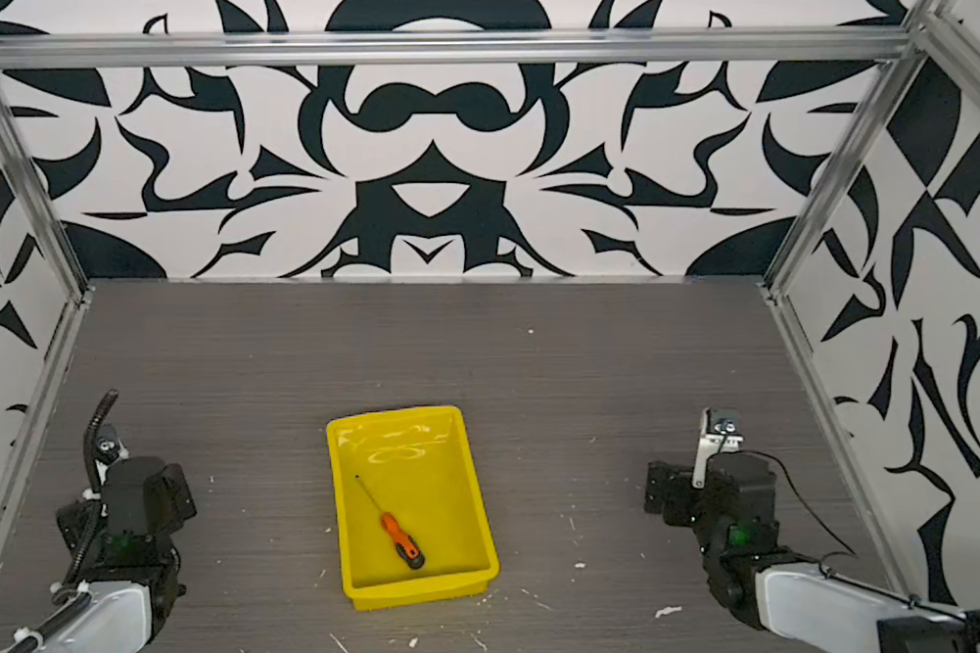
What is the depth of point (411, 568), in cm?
91.0
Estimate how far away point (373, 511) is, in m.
0.966
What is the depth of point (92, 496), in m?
0.693
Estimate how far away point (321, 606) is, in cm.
89.5
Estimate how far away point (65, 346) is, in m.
1.219
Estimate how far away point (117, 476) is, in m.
0.710
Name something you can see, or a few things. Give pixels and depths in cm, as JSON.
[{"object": "orange black screwdriver", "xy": [405, 549], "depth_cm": 91.0}, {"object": "yellow plastic bin", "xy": [415, 525], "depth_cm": 94.6}]
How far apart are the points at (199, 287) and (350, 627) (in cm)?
64.9
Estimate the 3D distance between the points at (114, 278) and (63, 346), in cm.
14.4
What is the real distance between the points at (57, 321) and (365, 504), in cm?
65.1
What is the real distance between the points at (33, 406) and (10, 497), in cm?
15.7
